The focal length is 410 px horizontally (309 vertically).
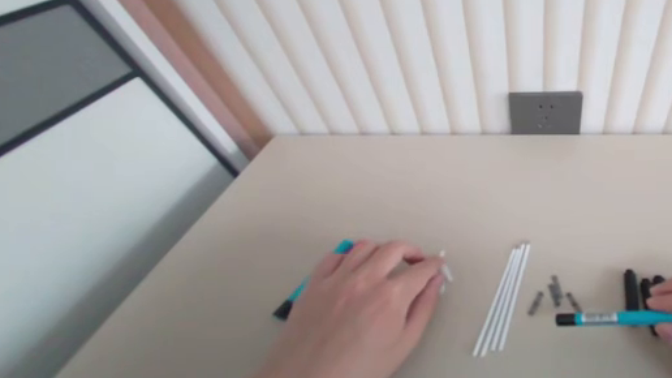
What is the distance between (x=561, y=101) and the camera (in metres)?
0.421

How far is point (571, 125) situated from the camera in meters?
0.448

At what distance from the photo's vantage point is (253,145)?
665 millimetres

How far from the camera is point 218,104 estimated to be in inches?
23.15

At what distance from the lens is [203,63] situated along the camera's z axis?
52.5cm

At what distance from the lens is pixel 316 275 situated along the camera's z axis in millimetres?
377

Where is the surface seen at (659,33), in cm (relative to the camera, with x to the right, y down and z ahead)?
(76.2, -47.4, 77.1)

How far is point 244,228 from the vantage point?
0.518 metres

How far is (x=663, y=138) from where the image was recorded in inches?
16.59

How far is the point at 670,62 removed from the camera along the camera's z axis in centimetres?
83.7
